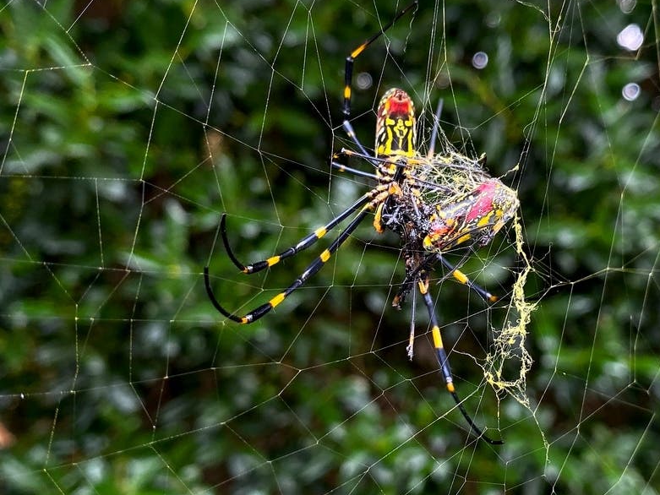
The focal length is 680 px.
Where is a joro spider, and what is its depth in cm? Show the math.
Pixel: (403, 211)
Endpoints: (410, 356), (413, 5)
Apparent size = √((413 - 410)² + (356 - 5)²) = 351 px
Physical size ≈ 6.8 cm
Distance from the camera = focal length · physical size / apparent size = 680 · 6.8 / 351 = 13.2 cm
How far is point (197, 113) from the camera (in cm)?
15.7
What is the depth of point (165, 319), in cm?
15.1
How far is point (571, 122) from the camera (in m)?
0.18
